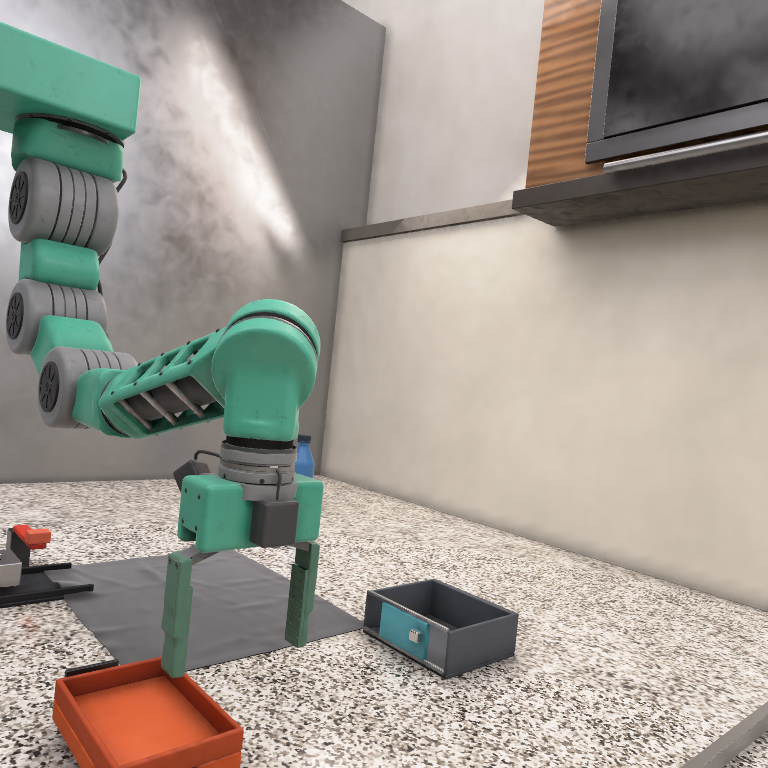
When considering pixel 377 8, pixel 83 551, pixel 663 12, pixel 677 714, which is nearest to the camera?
pixel 677 714

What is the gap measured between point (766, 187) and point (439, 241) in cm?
83.8

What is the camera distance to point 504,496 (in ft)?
5.024

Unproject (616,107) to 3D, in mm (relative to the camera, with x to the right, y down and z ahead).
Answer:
(451, -536, 1228)

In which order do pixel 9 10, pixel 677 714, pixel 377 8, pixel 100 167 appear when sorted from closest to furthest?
1. pixel 677 714
2. pixel 100 167
3. pixel 9 10
4. pixel 377 8

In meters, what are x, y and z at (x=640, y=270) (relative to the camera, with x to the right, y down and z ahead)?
(0.533, -0.236, 1.316)

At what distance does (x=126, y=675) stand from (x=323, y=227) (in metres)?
1.642

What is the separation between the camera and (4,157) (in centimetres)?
144.0

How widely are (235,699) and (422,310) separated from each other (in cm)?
129.4

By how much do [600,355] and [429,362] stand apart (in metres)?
0.514

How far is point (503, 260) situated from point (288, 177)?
0.756m

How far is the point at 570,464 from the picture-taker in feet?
4.608

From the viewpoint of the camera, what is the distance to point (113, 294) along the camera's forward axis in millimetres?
1619

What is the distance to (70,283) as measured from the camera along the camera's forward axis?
88.1 centimetres

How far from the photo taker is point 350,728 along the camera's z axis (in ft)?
1.977

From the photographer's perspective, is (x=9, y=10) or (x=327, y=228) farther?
(x=327, y=228)

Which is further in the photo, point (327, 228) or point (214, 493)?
point (327, 228)

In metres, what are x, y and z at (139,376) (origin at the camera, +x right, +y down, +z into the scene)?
(-0.260, -0.008, 0.673)

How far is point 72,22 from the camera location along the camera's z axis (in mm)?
1512

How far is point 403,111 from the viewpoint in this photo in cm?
204.4

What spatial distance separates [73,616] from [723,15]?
1.373 metres

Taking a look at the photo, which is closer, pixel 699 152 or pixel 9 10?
pixel 699 152

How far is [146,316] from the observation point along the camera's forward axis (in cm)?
167.9
